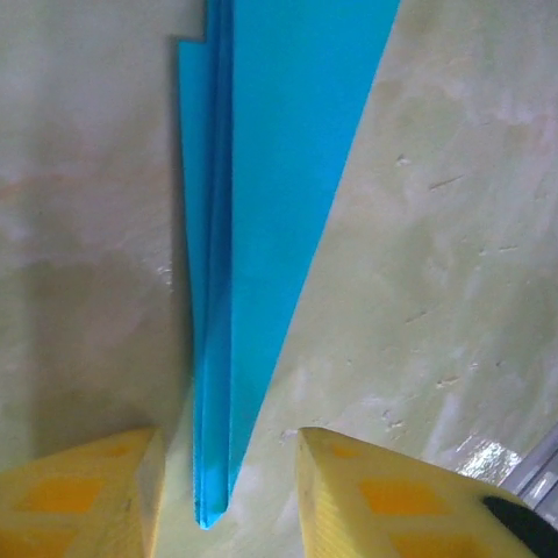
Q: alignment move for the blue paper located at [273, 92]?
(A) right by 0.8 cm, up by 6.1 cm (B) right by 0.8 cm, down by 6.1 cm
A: (A)
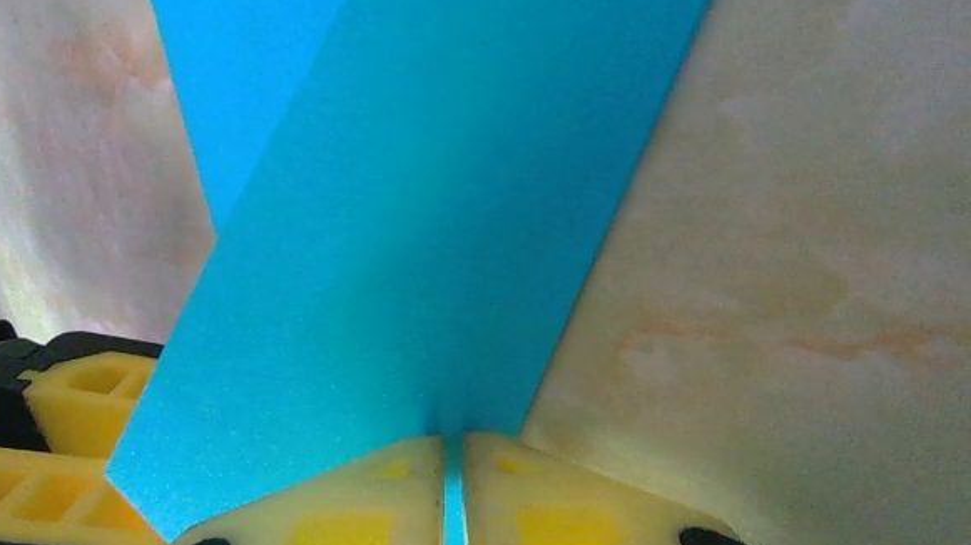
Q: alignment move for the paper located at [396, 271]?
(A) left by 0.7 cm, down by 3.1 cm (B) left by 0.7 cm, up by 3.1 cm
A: (B)
